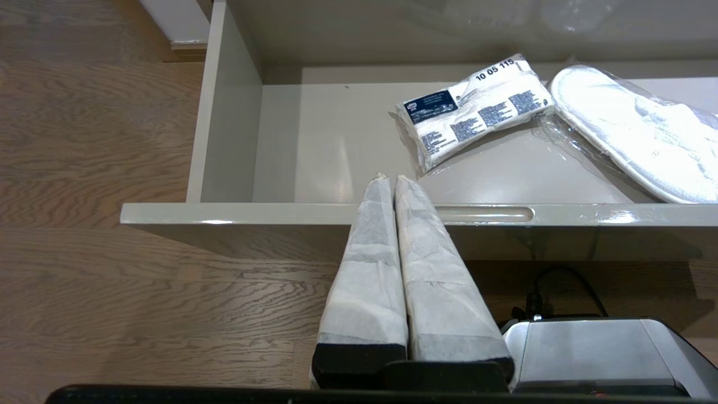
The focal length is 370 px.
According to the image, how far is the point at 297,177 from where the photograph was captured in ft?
1.763

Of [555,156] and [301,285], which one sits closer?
[555,156]

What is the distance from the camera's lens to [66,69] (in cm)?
110.2

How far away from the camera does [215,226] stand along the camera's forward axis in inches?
12.56

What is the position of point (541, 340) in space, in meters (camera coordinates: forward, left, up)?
(0.595, -0.292, -0.217)

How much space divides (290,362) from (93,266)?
0.568 meters

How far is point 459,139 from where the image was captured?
0.497 meters

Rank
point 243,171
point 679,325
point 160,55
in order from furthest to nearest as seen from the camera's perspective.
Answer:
1. point 160,55
2. point 679,325
3. point 243,171

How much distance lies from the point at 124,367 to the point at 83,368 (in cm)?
11.0

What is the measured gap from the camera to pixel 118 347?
2.874ft

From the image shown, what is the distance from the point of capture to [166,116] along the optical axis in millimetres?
1036

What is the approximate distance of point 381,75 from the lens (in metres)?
0.579

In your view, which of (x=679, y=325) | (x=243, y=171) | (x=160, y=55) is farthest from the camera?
(x=160, y=55)

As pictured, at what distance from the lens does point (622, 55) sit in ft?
1.810

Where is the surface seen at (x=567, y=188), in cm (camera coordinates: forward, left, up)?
(51.8, -29.1, 2.7)

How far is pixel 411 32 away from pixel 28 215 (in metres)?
1.114

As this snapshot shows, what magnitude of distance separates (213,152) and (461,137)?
316 millimetres

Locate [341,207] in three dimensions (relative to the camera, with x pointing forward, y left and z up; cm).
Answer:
(30.4, 1.7, 0.0)

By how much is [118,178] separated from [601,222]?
3.625 feet

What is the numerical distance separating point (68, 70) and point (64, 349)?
81.1 centimetres

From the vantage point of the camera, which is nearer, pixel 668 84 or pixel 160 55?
pixel 668 84

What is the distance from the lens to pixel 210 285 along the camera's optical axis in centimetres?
89.0
